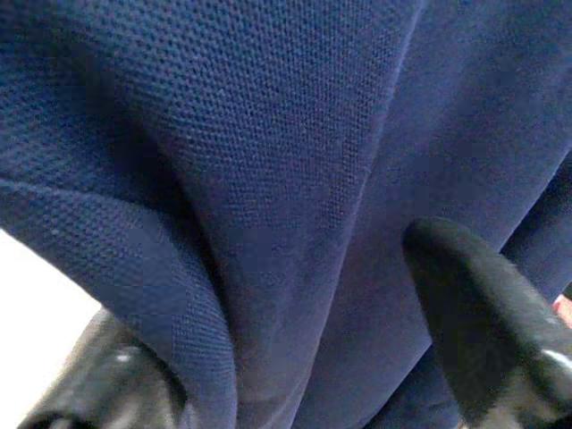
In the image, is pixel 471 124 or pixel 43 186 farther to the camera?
pixel 471 124

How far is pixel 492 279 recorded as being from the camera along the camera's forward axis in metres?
0.066

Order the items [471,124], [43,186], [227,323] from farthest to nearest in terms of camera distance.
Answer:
[471,124], [227,323], [43,186]

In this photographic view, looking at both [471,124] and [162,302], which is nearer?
[162,302]

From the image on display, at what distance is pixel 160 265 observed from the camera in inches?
2.17

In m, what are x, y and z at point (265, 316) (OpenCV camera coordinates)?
(-0.005, 0.022, 0.075)

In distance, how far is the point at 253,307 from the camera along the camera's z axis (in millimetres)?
71

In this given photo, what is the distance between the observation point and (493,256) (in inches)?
2.81

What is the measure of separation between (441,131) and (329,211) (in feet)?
0.166

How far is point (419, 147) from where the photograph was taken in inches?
4.03

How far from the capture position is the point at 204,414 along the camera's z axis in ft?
0.230

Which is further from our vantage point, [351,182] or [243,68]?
[351,182]

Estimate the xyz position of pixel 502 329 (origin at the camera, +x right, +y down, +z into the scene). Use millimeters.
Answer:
(35, 19, 59)

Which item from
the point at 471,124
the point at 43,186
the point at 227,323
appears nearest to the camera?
the point at 43,186

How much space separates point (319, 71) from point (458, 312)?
53 millimetres

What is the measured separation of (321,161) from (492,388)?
0.049 metres

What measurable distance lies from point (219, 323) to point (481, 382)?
0.047m

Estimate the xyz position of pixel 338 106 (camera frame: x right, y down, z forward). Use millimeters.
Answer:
(9, -19, 63)

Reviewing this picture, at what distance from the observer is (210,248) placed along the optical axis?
0.062 m

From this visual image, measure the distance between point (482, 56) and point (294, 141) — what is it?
6.7 centimetres

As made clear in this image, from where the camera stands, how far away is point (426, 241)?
8.7cm

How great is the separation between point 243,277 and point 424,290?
0.153 ft

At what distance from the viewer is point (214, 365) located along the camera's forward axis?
0.063 meters
